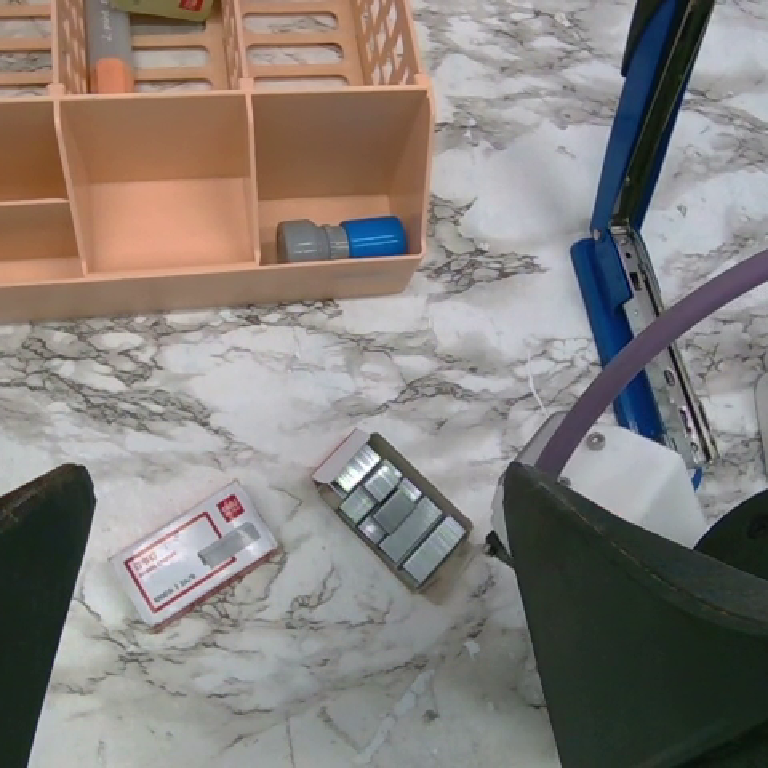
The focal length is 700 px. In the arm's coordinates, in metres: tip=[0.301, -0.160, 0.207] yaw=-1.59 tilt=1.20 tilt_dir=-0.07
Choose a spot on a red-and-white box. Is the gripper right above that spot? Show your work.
Red-and-white box: at (207, 548)
Going straight down, the gripper lands at: (258, 558)
Offset right in the image ≈ -0.023 m
Offset up in the image ≈ 0.005 m
Image right, in the arm's axes = (cos(yaw), sin(yaw)) = (cos(-1.59), sin(-1.59)) = (-0.019, -1.000)
Image up, in the arm's axes = (-sin(yaw), cos(yaw)) = (1.000, -0.019)
Move = offset right × image right + offset up × image up = -0.023 × (-0.019, -1.000) + 0.005 × (1.000, -0.019) = (0.005, 0.023) m
Goal = tip + move = (0.301, -0.160) + (0.005, 0.023) = (0.306, -0.137) m
Length of the move = √(0.005² + 0.023²) = 0.024 m
Lined up (within 0.02 m)? 0.024 ≥ 0.02, so no
